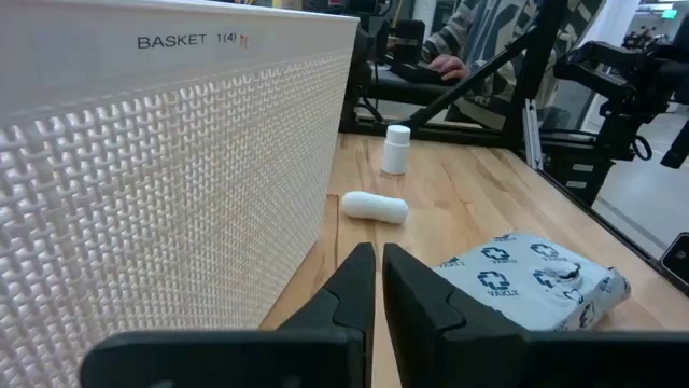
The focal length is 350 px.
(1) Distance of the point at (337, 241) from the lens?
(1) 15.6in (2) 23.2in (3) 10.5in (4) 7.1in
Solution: (1) 15.6in
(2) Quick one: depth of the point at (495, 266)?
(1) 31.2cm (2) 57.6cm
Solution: (1) 31.2cm
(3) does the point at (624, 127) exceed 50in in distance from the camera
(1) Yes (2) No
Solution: (2) No
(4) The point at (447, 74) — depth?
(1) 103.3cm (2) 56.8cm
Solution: (1) 103.3cm
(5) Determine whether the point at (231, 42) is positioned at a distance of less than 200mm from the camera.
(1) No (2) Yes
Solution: (2) Yes
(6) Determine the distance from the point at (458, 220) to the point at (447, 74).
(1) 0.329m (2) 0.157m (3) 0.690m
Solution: (3) 0.690m
